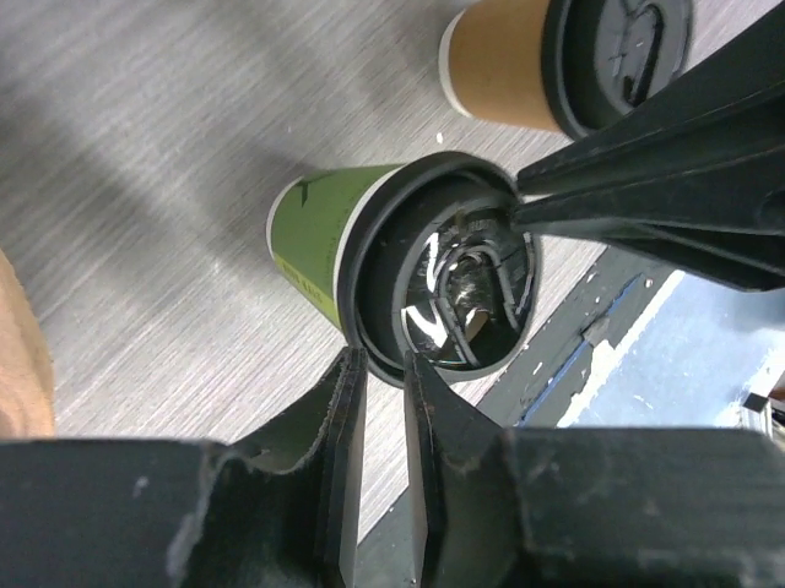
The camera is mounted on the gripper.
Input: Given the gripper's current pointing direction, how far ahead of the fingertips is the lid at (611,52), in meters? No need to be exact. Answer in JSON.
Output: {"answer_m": 0.13}
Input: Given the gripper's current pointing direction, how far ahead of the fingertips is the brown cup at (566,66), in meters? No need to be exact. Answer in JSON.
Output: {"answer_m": 0.12}
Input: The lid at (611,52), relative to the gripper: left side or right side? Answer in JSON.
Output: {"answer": "right"}
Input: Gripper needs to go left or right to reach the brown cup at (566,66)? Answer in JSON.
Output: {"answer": "right"}
